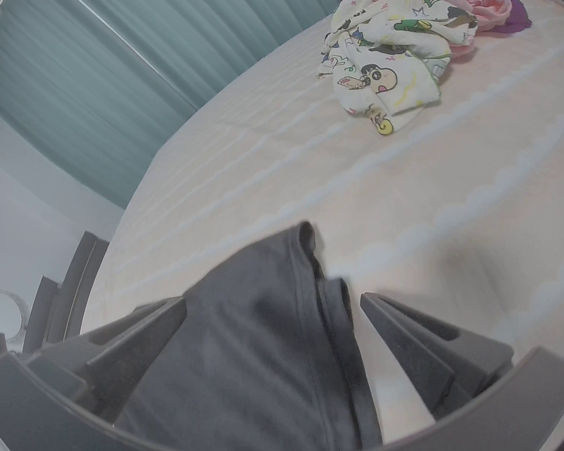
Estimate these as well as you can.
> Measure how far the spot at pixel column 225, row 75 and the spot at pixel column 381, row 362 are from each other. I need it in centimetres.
159.8 centimetres
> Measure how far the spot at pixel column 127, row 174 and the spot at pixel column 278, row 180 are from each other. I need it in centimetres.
212.5 centimetres
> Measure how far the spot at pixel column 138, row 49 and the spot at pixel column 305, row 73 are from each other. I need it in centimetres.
143.8 centimetres
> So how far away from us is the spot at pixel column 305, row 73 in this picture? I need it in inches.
13.3 inches
